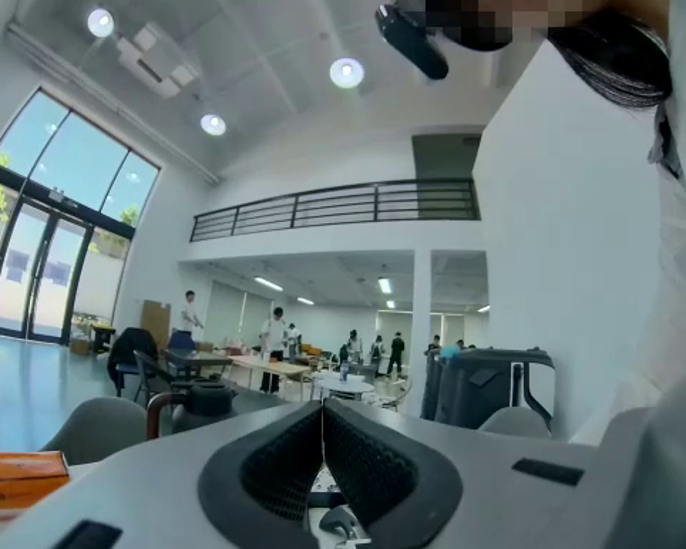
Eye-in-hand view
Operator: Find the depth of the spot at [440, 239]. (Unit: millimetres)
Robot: Its depth is about 2995 mm.
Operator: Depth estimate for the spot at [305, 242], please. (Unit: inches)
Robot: Estimated at 136.6 in.
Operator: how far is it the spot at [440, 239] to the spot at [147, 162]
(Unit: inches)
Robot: About 234.7 in, straight-line.
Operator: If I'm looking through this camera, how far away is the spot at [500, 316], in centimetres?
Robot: 218.9 cm or so.
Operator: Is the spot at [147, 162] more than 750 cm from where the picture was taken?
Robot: nope
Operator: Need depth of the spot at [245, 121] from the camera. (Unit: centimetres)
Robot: Close to 422.3 cm.
